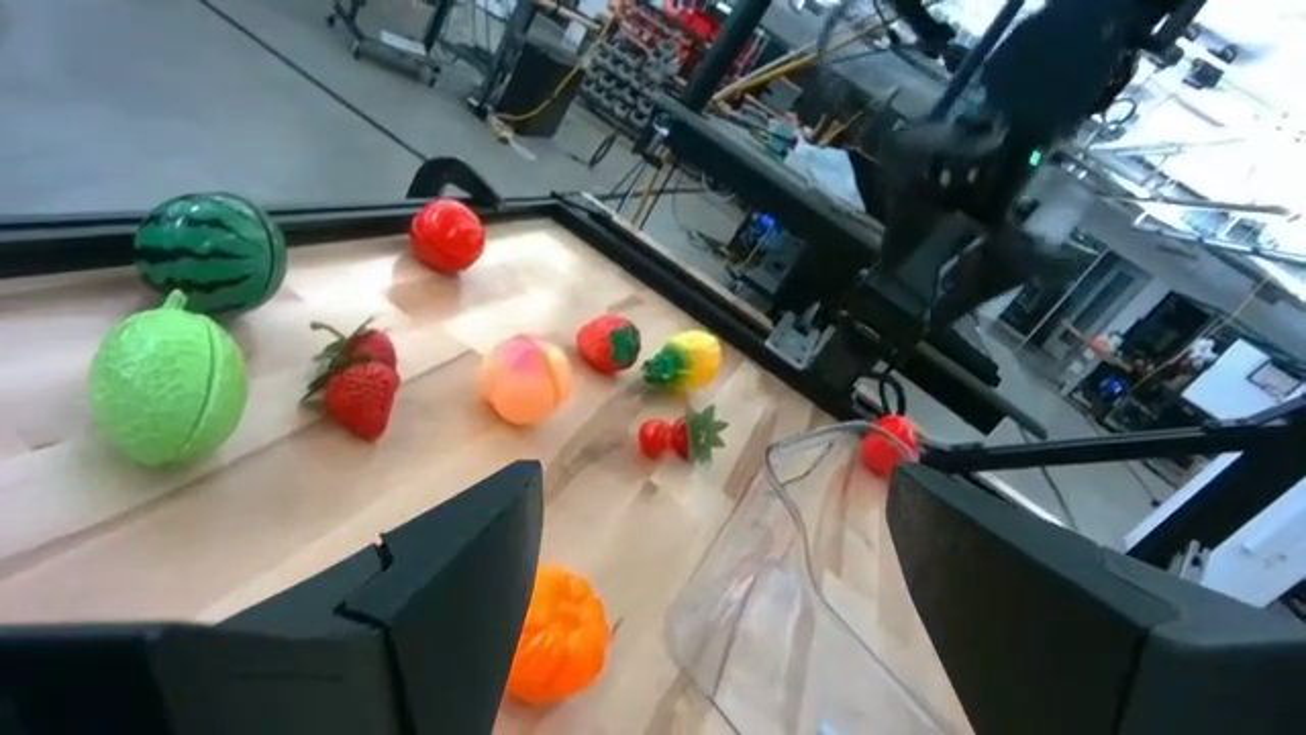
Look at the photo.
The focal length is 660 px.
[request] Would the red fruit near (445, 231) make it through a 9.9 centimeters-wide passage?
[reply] Yes
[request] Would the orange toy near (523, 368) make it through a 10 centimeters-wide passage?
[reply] Yes
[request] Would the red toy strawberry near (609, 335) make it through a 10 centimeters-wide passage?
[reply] Yes
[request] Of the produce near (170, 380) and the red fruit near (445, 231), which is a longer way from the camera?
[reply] The red fruit
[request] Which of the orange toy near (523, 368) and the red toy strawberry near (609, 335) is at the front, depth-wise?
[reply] The orange toy
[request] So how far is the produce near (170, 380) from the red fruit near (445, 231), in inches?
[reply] Roughly 10.8 inches
